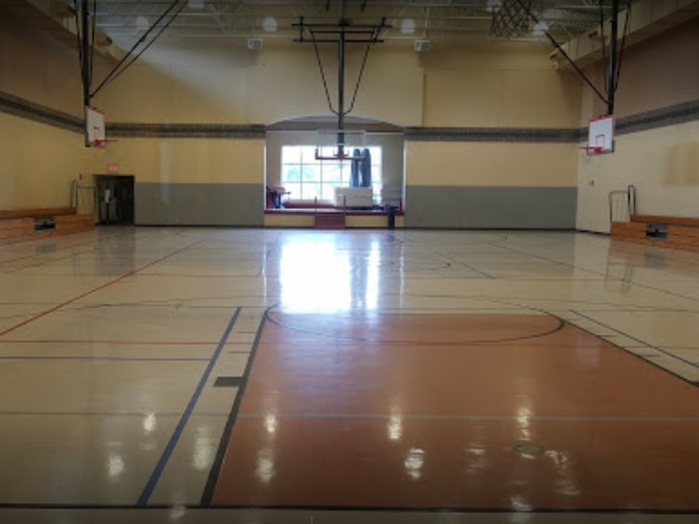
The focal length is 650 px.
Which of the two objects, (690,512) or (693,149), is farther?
(693,149)

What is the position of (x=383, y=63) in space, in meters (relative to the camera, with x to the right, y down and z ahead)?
(1.12, -6.68, 21.93)

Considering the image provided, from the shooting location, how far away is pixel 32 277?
8458 mm

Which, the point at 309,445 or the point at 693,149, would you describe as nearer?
the point at 309,445

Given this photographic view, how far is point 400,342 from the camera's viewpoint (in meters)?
5.04

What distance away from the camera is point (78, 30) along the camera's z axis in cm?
1442

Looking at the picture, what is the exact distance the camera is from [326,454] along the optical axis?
111 inches

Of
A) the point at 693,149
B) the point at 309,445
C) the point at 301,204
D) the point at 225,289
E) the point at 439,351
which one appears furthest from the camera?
the point at 301,204

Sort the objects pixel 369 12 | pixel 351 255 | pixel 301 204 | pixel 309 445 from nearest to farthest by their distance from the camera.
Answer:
1. pixel 309 445
2. pixel 351 255
3. pixel 369 12
4. pixel 301 204

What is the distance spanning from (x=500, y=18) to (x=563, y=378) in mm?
15795

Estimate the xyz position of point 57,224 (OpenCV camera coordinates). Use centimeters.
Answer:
(-787, -102, 1706)

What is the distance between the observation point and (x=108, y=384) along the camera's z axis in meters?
3.75

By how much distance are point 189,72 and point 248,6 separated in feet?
12.0

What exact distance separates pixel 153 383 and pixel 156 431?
0.81 m

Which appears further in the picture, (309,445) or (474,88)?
(474,88)

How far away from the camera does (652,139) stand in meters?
18.2

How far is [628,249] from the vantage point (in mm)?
15322

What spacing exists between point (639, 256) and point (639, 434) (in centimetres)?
1150

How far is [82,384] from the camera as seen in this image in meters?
3.74

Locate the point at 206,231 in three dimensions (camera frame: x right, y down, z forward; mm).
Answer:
(-4547, -969, 20335)

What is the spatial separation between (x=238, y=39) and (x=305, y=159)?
23.4 ft

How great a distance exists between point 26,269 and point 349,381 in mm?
7232

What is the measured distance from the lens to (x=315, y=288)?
7903 mm
